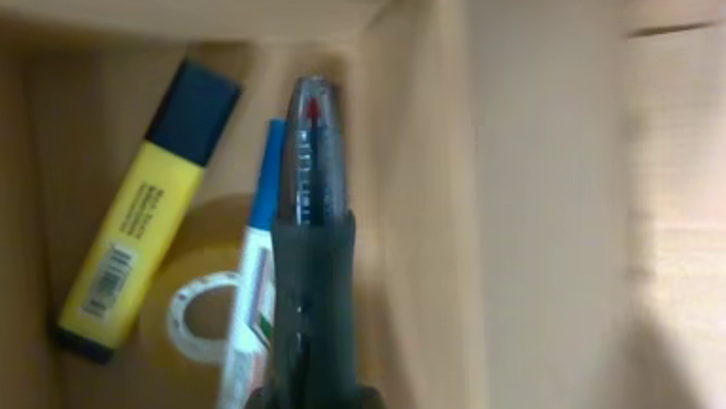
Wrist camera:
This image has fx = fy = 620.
Prompt: I'm curious how wide the yellow highlighter is. (in millimetres) Roughly is fine.
Response: 24 mm.

Prompt: Determine the length of the yellow highlighter.
a) 196 mm
b) 114 mm
c) 66 mm
Response: b

